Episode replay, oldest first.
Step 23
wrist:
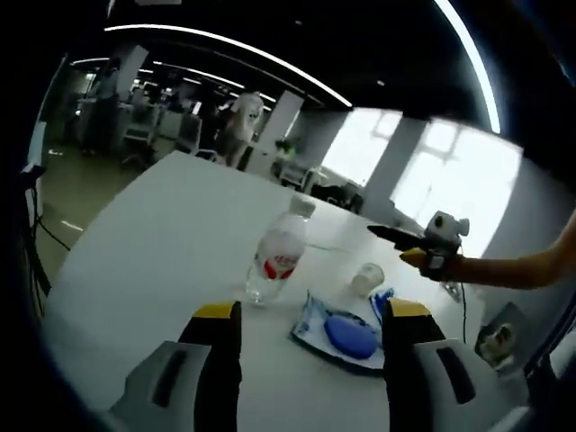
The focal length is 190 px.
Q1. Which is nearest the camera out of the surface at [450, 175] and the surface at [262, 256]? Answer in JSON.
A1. {"estimate": "surface at [262, 256]"}

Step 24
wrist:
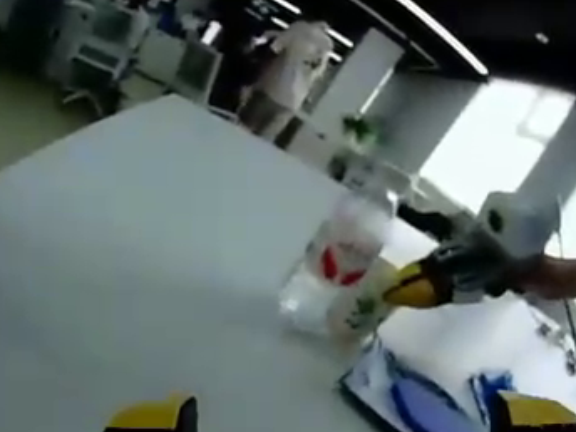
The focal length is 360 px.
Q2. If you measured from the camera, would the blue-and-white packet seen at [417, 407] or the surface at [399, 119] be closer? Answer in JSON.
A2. {"estimate": "blue-and-white packet seen at [417, 407]"}

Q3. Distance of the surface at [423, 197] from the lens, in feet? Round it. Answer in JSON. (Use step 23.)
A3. {"estimate_ft": 8}

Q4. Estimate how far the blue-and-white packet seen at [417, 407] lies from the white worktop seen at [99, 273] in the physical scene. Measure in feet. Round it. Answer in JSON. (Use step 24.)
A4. {"estimate_ft": 1}

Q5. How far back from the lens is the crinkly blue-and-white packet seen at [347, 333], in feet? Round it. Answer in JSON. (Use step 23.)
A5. {"estimate_ft": 1}

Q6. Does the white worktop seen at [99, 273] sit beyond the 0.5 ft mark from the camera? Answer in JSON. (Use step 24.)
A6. {"estimate": true}

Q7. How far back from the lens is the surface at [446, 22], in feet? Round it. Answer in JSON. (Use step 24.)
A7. {"estimate_ft": 13}

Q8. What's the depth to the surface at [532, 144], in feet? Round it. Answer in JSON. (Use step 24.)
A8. {"estimate_ft": 10}

